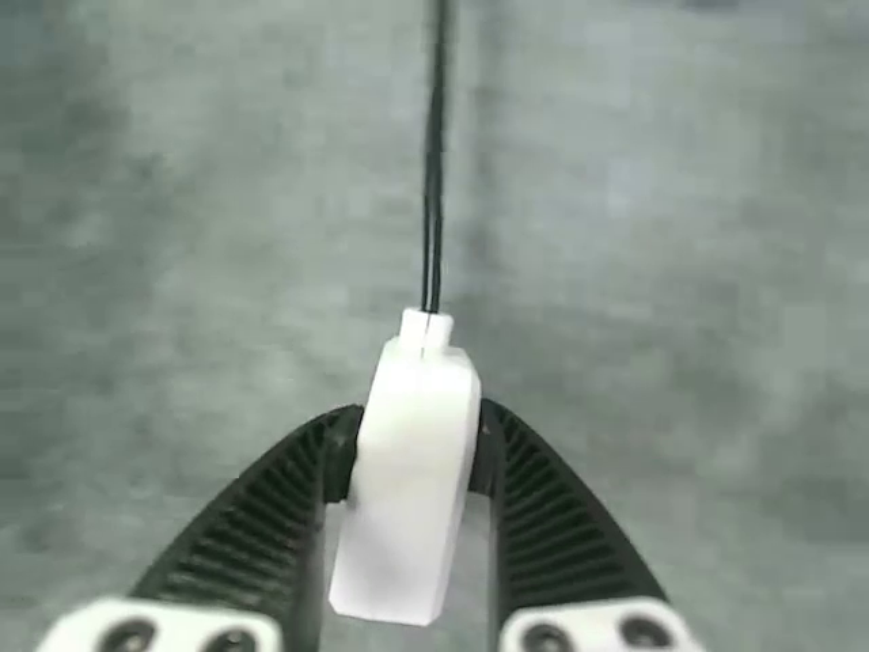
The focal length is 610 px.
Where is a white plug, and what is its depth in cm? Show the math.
Pixel: (417, 428)
Edge pixels: (384, 621), (439, 315)
Size in pixels = √((439 − 384)² + (621 − 315)²) = 311 px
Real size ≈ 6.0 cm
Depth = focal length × real size / size in pixels = 610 × 6.0 / 311 = 11.8 cm
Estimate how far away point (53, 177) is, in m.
0.132
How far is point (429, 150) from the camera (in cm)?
13.1
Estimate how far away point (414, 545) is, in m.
0.116
